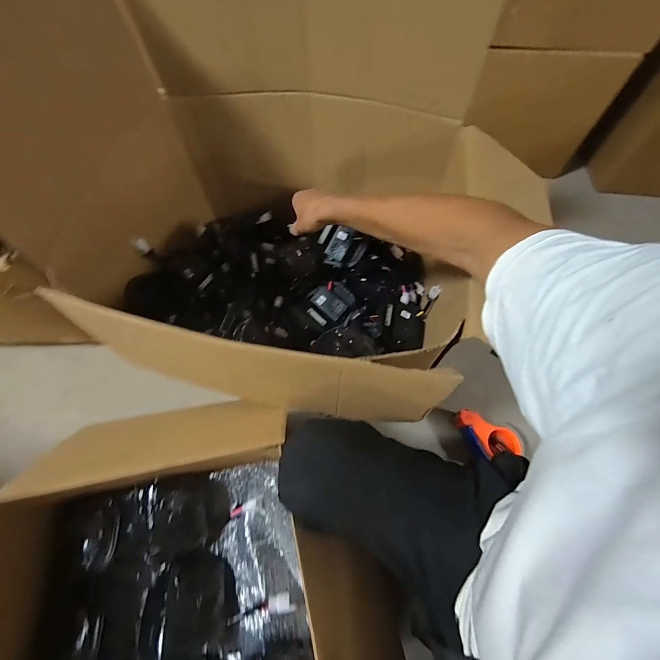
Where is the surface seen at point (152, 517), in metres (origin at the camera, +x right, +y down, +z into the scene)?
(-0.276, 0.291, 0.501)

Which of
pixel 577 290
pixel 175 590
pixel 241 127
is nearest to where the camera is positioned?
pixel 577 290

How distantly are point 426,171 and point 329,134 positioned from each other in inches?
9.22

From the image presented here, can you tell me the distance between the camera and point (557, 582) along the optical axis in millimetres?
212

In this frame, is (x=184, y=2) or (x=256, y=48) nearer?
(x=184, y=2)

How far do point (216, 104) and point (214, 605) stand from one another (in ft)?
2.986

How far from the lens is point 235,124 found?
709 mm

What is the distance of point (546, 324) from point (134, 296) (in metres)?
0.659

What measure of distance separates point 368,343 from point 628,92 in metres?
1.318

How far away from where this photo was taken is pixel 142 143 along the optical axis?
2.032 feet

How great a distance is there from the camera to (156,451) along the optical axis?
83.0cm

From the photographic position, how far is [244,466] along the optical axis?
0.569m

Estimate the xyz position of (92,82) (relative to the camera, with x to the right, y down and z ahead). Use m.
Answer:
(-0.396, -0.414, 0.529)

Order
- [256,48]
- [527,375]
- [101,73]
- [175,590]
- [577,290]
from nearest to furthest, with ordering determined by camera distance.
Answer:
[577,290], [527,375], [175,590], [101,73], [256,48]

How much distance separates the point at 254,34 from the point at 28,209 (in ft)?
1.569

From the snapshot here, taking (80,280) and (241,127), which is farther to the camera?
(241,127)

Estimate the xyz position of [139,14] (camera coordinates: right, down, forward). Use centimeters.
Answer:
(-31.6, -52.5, 52.6)

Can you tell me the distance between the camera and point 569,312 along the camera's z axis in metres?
0.206

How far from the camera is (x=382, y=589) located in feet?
1.597

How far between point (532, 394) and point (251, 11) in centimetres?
71.5

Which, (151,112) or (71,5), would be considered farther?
(151,112)

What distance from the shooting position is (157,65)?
23.41 inches

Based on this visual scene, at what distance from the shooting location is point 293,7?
536 millimetres
